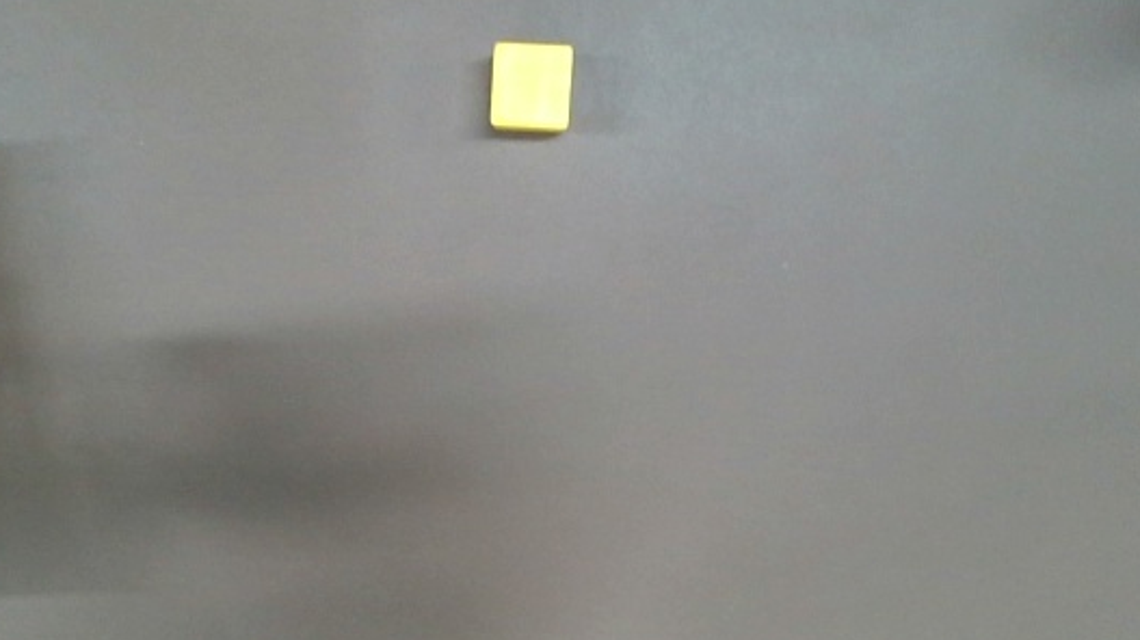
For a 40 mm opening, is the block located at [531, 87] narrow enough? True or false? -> False
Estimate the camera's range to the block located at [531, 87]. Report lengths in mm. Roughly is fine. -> Around 535 mm
